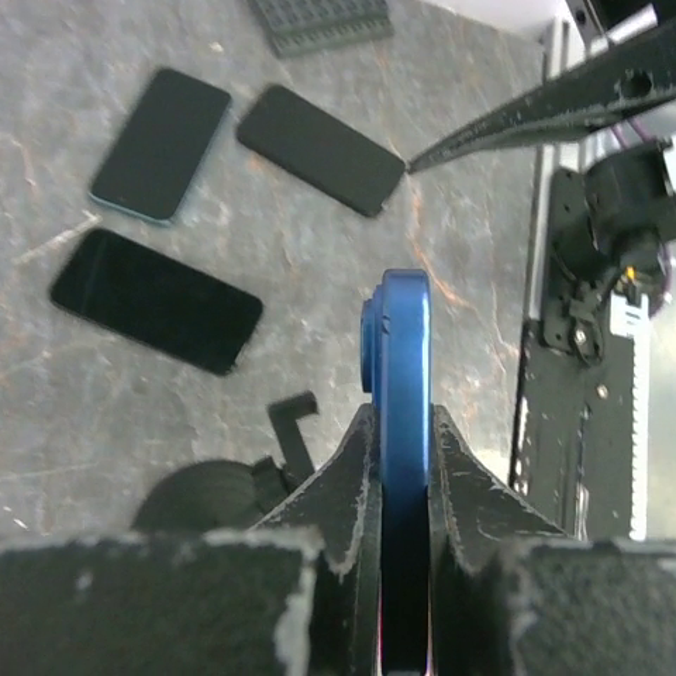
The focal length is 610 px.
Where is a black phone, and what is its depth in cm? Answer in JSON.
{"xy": [289, 130], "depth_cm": 54.5}
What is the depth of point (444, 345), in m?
0.53
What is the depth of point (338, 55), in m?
0.60
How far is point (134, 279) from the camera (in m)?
0.46
